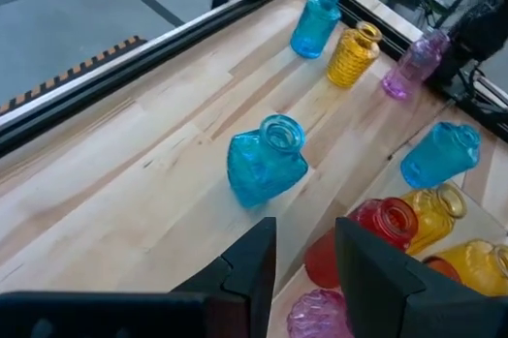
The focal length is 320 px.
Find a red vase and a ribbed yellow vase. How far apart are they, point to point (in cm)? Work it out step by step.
Red vase: pixel (386, 216), depth ≈ 24.2 cm
Ribbed yellow vase: pixel (358, 51), depth ≈ 51.7 cm
Offset across the image ≈ 24.2 cm
Depth offset = 51.7 - 24.2 = 27.5 cm
Distance = √(offset across the image² + depth offset²) = √(24.2² + 27.5²) = 36.6 cm
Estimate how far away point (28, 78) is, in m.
1.29
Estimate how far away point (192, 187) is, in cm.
38.4
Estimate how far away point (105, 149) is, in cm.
37.1
